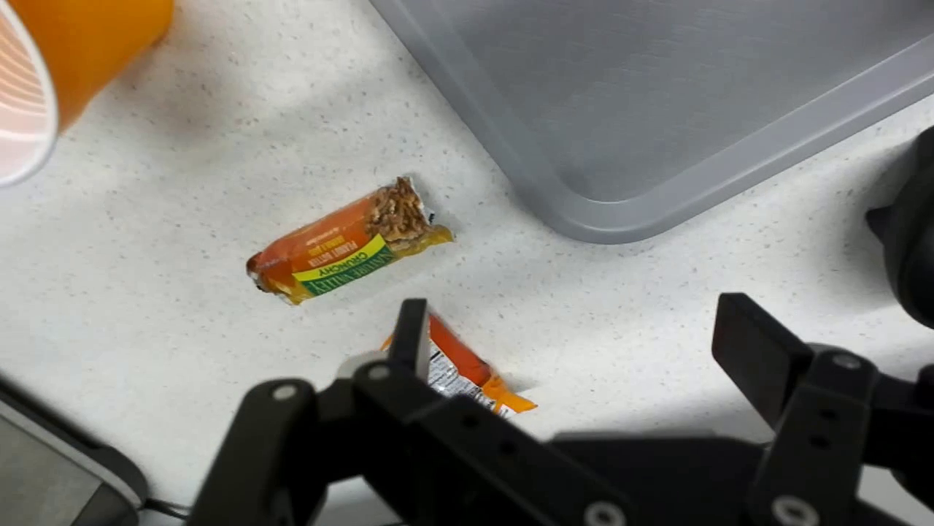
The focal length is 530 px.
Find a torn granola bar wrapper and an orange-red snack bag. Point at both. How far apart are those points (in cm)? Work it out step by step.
Torn granola bar wrapper: at (381, 229), depth ≈ 30.5 cm
Orange-red snack bag: at (462, 375), depth ≈ 37.4 cm
Difference in the image plane ≈ 10.9 cm
Depth difference = 37.4 − 30.5 = 6.9 cm
Straight-line distance = √(difference in the image plane² + depth difference²) = √(10.9² + 6.9²) = 12.9 cm
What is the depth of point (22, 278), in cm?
36.9
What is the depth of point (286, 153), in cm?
30.7
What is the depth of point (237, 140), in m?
0.303
